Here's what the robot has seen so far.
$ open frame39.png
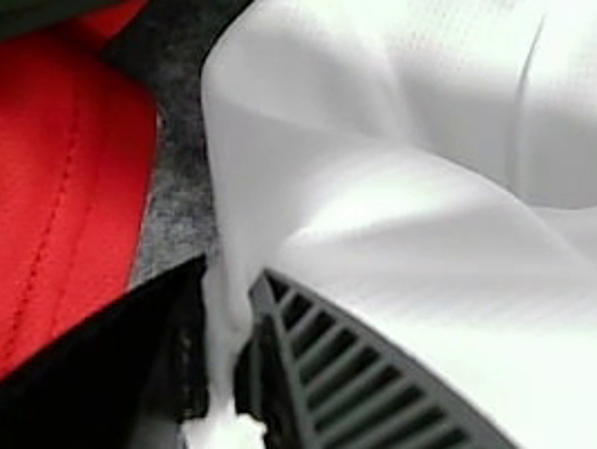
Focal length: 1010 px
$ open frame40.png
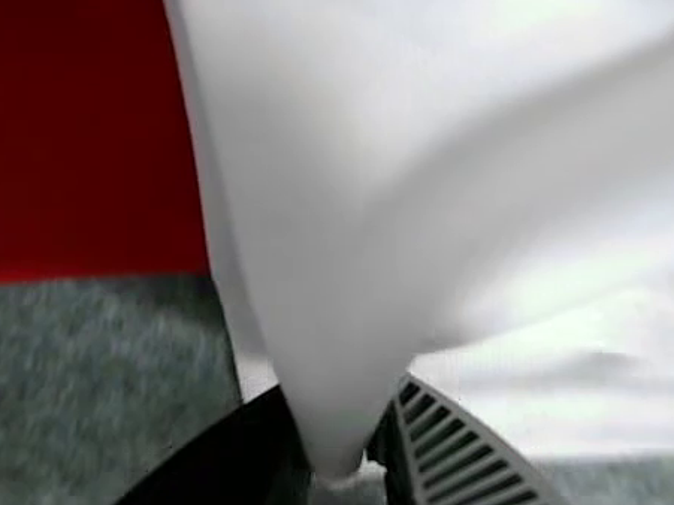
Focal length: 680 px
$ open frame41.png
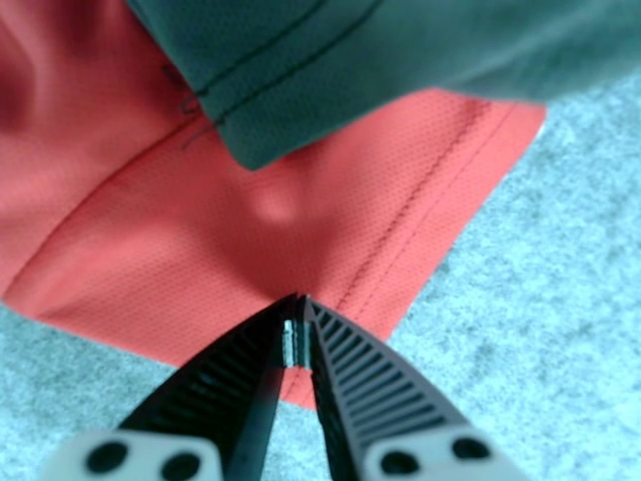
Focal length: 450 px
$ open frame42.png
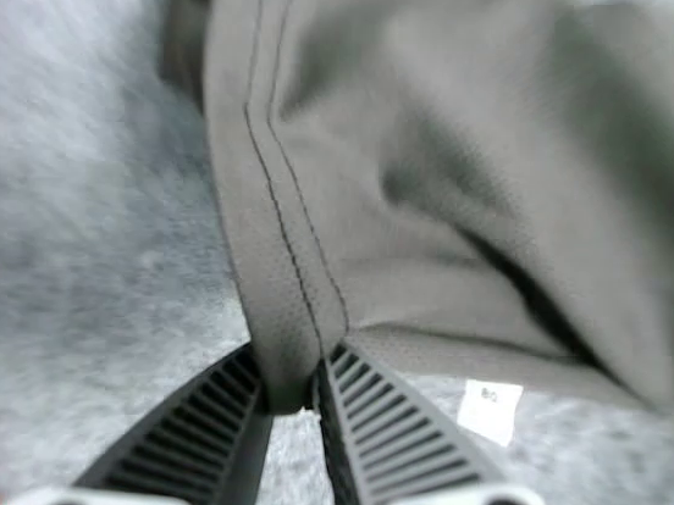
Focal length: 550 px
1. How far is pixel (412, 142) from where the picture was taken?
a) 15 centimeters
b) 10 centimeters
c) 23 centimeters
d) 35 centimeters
a
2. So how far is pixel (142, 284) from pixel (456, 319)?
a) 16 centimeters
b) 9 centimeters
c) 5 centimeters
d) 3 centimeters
b
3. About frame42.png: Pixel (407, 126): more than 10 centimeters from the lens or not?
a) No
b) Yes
b
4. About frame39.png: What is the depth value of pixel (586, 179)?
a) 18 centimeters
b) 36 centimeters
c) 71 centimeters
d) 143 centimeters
a
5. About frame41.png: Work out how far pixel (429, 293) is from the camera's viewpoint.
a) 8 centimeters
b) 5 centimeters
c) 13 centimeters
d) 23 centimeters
c
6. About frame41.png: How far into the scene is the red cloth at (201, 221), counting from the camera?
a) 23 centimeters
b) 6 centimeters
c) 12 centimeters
c
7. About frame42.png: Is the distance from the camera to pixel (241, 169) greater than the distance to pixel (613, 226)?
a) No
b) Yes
a
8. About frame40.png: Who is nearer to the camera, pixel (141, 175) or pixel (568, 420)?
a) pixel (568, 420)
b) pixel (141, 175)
b
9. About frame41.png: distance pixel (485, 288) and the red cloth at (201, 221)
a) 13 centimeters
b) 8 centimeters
b
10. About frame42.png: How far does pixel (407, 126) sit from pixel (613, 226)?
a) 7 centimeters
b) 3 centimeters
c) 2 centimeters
a
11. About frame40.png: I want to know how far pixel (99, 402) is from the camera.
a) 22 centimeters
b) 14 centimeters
b
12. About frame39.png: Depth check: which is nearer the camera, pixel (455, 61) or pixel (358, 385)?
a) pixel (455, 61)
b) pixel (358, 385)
b
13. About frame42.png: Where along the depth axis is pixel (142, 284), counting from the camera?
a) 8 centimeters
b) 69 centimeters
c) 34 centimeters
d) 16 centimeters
d
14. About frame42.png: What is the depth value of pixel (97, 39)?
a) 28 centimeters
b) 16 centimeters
b
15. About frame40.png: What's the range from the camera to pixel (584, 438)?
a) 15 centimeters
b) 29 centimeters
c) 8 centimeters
a
